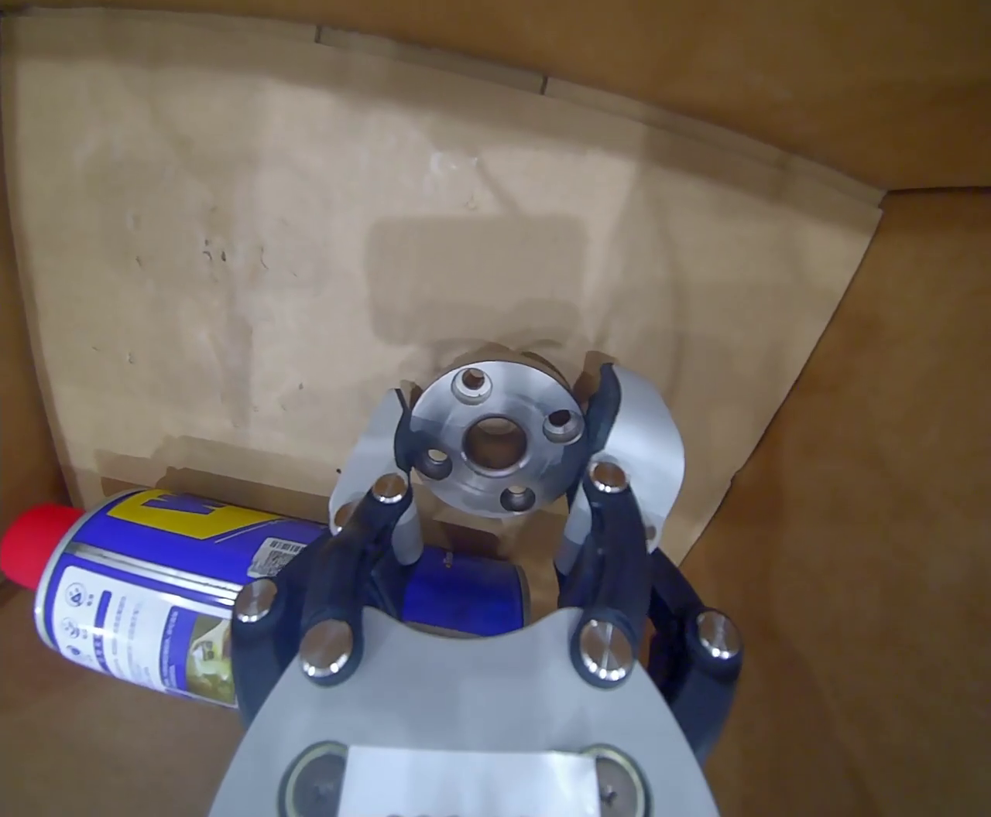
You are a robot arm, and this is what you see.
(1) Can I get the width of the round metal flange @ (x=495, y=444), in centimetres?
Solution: That'd be about 4.7 cm.
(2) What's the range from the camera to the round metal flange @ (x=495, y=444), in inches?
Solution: It's roughly 4.5 in from the lens.
